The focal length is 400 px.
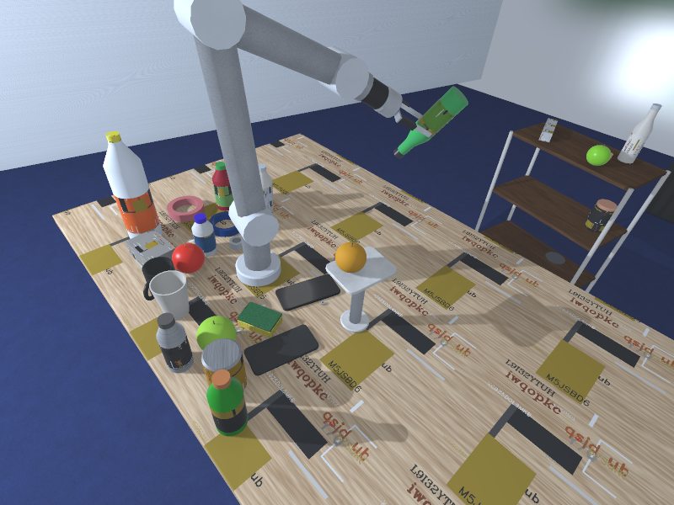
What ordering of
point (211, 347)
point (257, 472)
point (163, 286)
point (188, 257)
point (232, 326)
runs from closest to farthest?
point (257, 472), point (211, 347), point (232, 326), point (163, 286), point (188, 257)

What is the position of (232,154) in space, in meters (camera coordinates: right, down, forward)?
(-0.208, -0.196, 0.794)

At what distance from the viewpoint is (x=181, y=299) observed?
0.89m

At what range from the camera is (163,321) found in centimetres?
74.9

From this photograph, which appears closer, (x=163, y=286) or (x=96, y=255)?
(x=163, y=286)

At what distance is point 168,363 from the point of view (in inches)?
31.84

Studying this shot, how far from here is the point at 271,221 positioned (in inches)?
36.37

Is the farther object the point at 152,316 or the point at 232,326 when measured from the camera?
the point at 152,316

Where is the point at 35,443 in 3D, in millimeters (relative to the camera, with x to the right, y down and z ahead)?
(-1183, 749, 1562)

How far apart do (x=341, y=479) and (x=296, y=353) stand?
0.27m

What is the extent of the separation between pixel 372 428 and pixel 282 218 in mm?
706

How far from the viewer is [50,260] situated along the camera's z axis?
2.33 metres

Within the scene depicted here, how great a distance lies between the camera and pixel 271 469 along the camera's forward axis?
2.292 ft

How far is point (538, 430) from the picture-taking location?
2.549ft

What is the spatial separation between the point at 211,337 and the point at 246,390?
0.428 ft

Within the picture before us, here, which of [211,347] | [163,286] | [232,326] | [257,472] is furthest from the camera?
[163,286]

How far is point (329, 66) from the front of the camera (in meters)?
0.84

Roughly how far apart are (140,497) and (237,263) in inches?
41.41

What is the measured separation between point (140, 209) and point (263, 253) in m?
0.36

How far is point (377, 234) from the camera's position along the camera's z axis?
3.994 feet

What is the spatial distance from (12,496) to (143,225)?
1.19 meters

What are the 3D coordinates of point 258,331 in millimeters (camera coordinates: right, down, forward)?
(-180, 180, 908)
